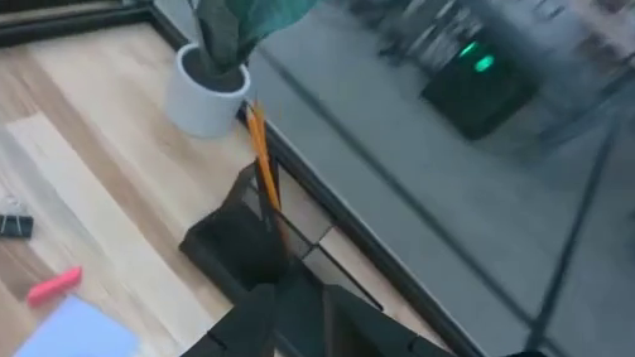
Judging by the camera view, is the pink eraser at pixel (58, 284) farther away than 0.2 m from the gripper's fingertips, straight-line? Return JSON. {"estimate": true}
Does the black binder clip at pixel (13, 223) have to shift right or left so it's in the horizontal middle of the photo? Return JSON. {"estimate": "right"}
In this photo, which way must the black binder clip at pixel (13, 223) travel vertically to reach the pink eraser at pixel (58, 284): up or down? Return JSON. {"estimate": "down"}
